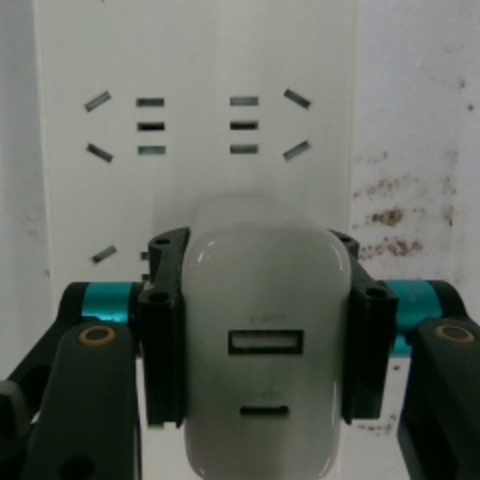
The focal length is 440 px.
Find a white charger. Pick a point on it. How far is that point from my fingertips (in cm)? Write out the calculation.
Where the fingertips would meet: pixel (237, 264), depth ≈ 11.2 cm
White charger: pixel (267, 267), depth ≈ 7.5 cm
Forward = object depth − fingertip depth = 7.5 − 11.2 = -3.7 cm
Right of the fingertips ≈ 0.2 cm
Down from the fingertips ≈ -0.2 cm
Distance = √(forward² + right² + down²) = √((-3.7)² + 0.2² + (-0.2)²) = 3.7 cm
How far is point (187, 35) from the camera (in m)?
0.11
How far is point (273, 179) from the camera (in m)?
0.12
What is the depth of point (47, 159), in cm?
12.0
